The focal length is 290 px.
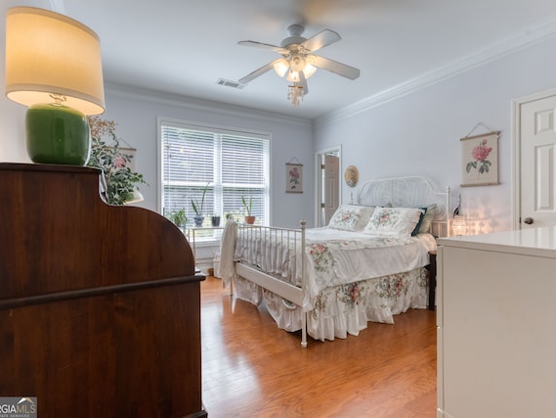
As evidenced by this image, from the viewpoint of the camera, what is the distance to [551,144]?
2.48 metres

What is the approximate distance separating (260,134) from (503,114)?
3447 mm

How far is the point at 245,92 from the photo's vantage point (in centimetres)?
421

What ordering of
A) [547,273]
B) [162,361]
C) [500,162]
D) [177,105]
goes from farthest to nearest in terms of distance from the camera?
[177,105], [500,162], [162,361], [547,273]

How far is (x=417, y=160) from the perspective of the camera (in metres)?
3.71

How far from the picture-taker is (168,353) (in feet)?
3.38

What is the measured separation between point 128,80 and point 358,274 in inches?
150

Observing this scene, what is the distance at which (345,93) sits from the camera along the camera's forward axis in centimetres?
419

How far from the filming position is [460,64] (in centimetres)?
316

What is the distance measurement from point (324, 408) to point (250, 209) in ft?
12.3

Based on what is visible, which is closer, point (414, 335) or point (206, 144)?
point (414, 335)

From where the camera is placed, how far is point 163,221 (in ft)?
3.41

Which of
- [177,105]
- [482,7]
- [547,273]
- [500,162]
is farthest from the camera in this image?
[177,105]

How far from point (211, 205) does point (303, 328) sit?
2.97 meters

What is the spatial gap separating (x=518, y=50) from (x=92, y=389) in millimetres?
4011

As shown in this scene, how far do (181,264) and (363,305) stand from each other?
207cm

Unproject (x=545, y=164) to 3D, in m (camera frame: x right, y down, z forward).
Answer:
(2.44, -0.40, 2.51)

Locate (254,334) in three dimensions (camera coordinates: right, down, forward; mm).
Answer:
(-200, 1087, 2487)

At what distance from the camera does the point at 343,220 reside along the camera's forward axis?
12.9 feet

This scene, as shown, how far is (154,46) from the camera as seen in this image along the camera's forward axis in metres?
3.00

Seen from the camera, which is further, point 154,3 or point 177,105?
point 177,105

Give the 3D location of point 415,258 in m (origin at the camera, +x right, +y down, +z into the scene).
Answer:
(1.47, 0.53, 2.98)
